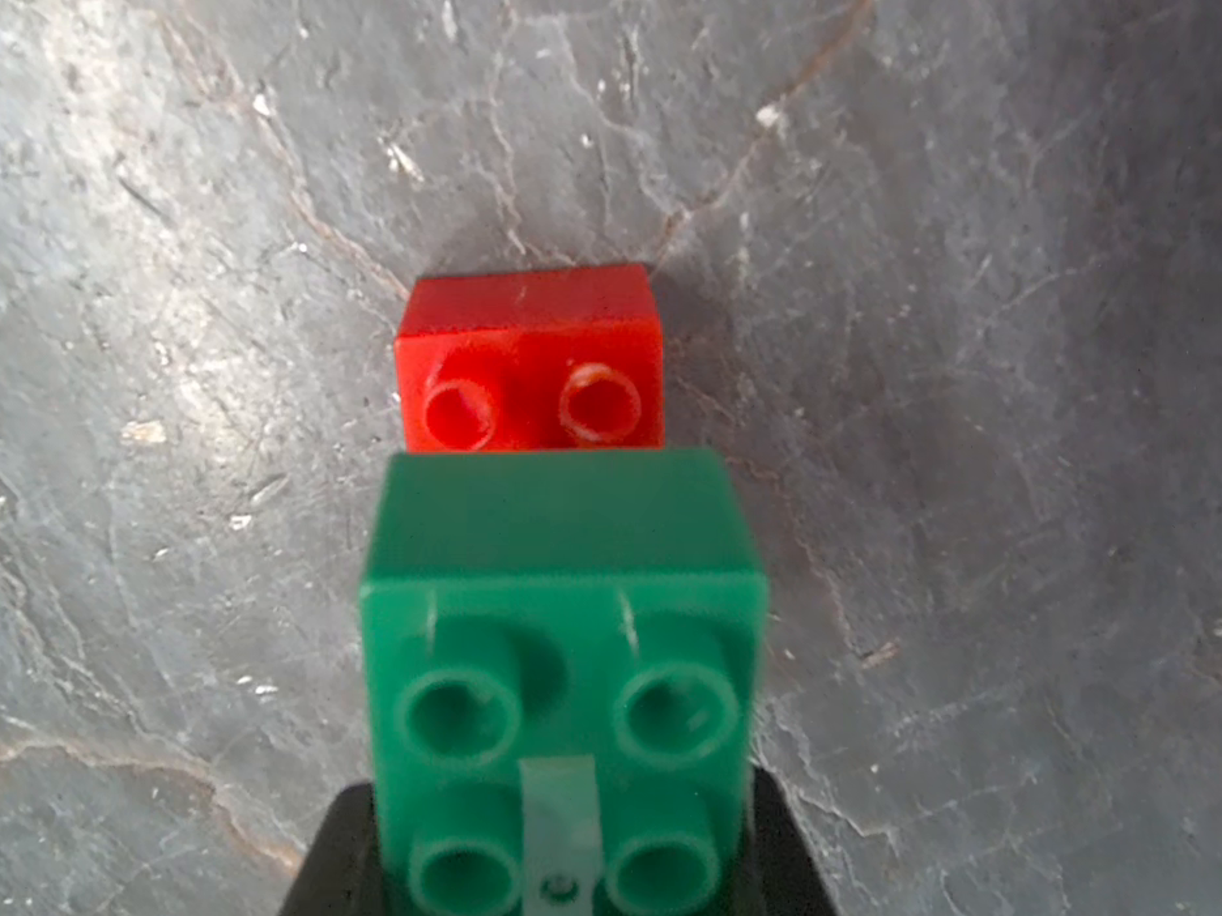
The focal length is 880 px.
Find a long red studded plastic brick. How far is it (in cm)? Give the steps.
Pixel: (528, 350)
Edges: (395, 365), (663, 354)
Apparent size = sqrt((663 - 395)**2 + (365 - 354)**2) = 268 px
Physical size ~ 3.2 cm
Depth = focal length * physical size / apparent size = 880 * 3.2 / 268 = 10.5 cm
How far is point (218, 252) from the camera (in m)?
0.11
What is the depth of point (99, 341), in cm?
12.0
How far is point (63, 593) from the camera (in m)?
0.14
